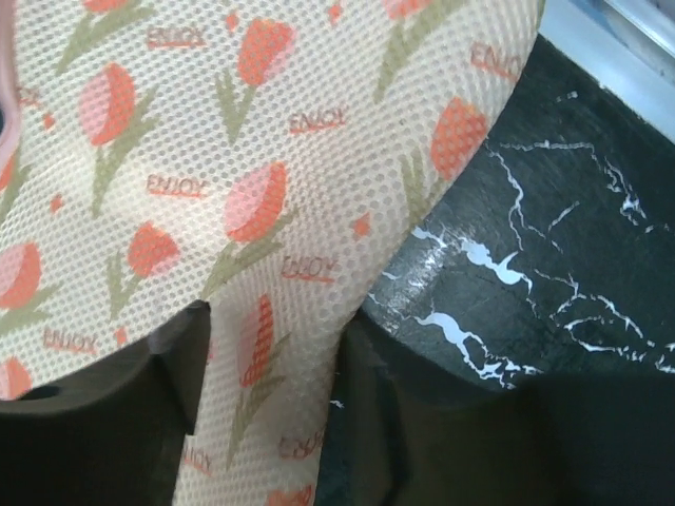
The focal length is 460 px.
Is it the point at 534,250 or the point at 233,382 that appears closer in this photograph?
the point at 233,382

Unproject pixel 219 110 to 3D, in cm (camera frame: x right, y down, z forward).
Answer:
(-4.2, -5.1, 15.9)

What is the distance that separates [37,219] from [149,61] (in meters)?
0.07

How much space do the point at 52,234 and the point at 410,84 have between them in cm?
14.0

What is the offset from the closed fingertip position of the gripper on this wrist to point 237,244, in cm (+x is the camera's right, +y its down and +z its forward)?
(-1.3, -2.2, 1.0)

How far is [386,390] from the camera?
0.259 ft

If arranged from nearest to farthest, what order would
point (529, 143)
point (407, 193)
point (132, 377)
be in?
point (132, 377) → point (407, 193) → point (529, 143)

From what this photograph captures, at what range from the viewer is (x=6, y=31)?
157 mm

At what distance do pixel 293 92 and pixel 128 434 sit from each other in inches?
4.84

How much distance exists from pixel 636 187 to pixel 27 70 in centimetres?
24.3

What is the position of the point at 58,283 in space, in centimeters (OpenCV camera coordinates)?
(-10.6, 1.1, 16.4)

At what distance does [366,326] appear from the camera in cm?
12.0

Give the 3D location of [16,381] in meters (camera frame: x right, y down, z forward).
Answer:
(-0.123, 0.049, 0.162)

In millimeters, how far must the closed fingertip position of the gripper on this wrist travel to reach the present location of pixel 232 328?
14

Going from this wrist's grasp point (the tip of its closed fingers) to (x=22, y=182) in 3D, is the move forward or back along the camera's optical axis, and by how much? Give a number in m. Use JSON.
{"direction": "forward", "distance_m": 0.019}

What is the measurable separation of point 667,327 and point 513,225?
0.08 m

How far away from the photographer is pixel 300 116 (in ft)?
0.51

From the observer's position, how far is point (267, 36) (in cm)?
15.6

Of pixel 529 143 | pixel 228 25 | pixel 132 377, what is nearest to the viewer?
pixel 132 377

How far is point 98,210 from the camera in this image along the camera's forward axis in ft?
0.54

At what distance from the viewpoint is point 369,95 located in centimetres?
14.3

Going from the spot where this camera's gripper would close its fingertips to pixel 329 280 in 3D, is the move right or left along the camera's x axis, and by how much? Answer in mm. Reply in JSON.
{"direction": "right", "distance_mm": 19}

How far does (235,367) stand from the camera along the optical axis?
144 millimetres

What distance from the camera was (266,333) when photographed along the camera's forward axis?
0.455 feet

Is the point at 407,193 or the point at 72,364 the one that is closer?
the point at 407,193

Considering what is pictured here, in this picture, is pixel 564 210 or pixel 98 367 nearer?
pixel 98 367
